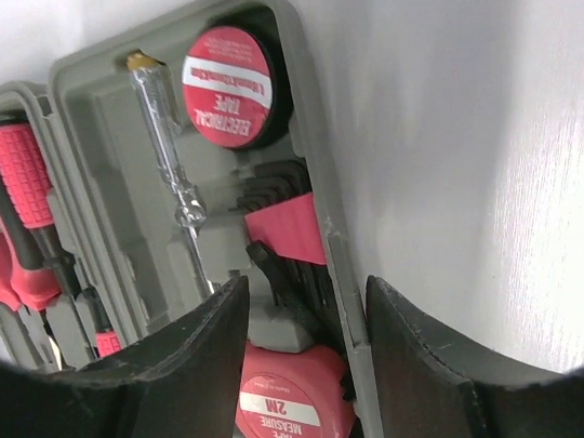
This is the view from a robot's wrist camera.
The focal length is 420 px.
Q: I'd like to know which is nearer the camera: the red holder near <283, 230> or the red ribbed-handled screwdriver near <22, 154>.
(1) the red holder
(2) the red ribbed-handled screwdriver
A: 1
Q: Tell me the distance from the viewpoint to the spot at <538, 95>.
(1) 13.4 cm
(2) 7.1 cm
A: 1
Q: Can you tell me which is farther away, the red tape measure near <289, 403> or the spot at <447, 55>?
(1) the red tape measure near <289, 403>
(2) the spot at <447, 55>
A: 1
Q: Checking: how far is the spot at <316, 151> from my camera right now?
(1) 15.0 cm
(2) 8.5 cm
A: 1
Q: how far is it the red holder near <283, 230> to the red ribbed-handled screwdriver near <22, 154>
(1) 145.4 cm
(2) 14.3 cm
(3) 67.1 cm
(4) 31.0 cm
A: 2
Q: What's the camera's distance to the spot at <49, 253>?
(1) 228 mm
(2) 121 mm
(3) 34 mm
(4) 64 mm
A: 1
